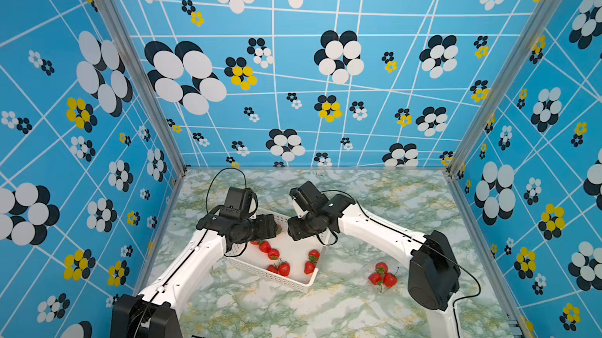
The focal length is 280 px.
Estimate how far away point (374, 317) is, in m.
0.84
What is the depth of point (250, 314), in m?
0.85
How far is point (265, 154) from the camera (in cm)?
121.4
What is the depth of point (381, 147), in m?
1.20
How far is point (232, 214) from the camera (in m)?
0.65
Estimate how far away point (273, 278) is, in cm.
88.7
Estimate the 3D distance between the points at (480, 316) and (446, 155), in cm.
65.1
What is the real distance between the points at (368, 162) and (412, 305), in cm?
62.1
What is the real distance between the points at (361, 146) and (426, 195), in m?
0.33
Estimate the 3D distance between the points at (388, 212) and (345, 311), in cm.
41.4
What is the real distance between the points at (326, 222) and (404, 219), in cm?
54.3
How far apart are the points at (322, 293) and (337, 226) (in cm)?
34.4
